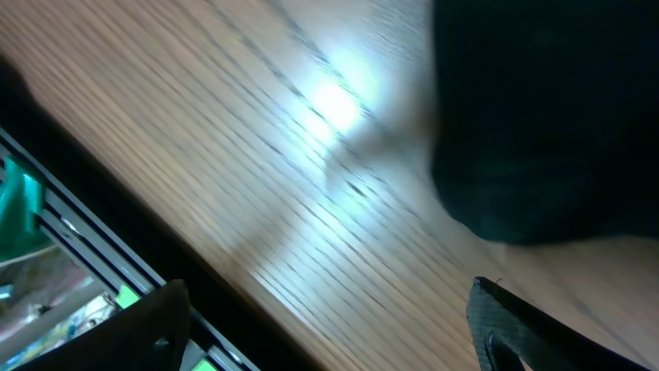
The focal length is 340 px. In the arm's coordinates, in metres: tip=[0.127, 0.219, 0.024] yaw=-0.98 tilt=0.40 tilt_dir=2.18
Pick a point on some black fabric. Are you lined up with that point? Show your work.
Black fabric: at (548, 149)
Spot straight below the gripper: (366, 235)
Error right in the image ~ 0.050 m
Error up in the image ~ 0.042 m
Image right, in the arm's axes = (cos(yaw), sin(yaw)) = (cos(-0.98), sin(-0.98)) = (0.557, -0.830)
Image up, in the arm's axes = (-sin(yaw), cos(yaw)) = (0.830, 0.557)
Move = error right * image right + error up * image up = 0.050 * (0.557, -0.830) + 0.042 * (0.830, 0.557) = (0.063, -0.018) m
New position = tip + move = (0.127, 0.219) + (0.063, -0.018) = (0.190, 0.201) m
Length of the move = sqrt(0.063**2 + (-0.018)**2) = 0.066 m
Lined up (within 0.02 m)? 0.066 >= 0.02, so no
